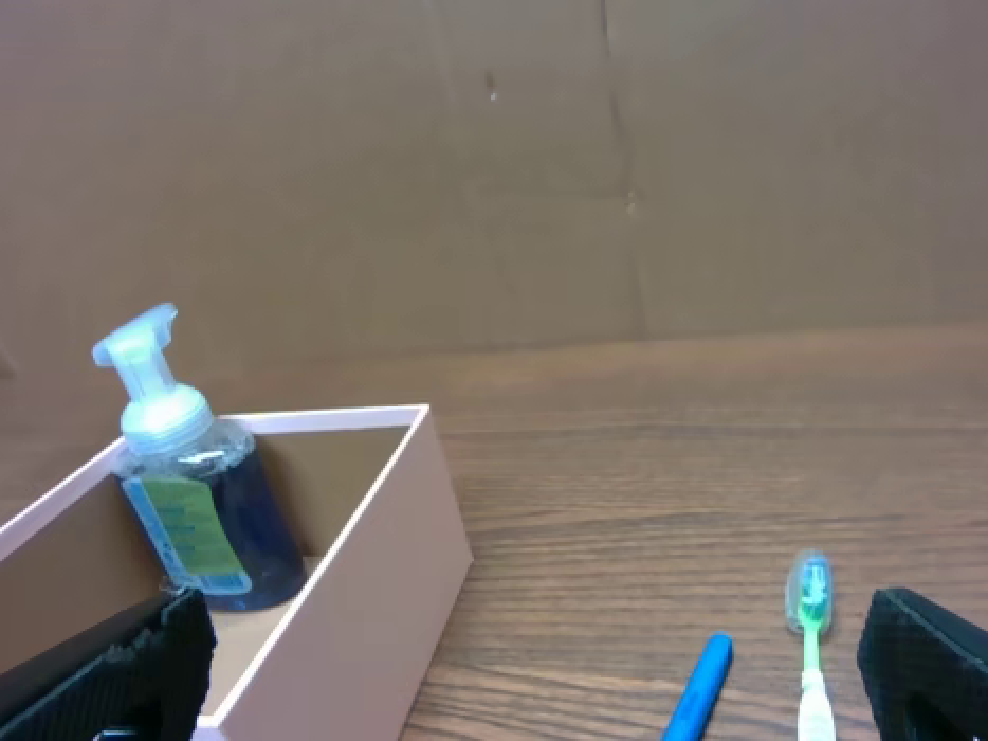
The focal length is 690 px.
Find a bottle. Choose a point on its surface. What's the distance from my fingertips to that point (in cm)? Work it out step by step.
Where the fingertips would meet: pixel (525, 630), depth ≈ 9.5 cm
Bottle: pixel (187, 473), depth ≈ 35.2 cm
Forward = object depth − fingertip depth = 35.2 − 9.5 = 25.7 cm
Right of the fingertips ≈ -17.5 cm
Down from the fingertips ≈ 1.4 cm
Distance = √(forward² + right² + down²) = √(25.7² + (-17.5)² + 1.4²) = 31.1 cm
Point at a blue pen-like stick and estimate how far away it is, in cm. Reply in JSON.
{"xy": [686, 729], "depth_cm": 26.5}
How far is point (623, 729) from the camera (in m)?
0.284
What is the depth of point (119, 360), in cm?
33.4
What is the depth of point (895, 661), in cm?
8.7
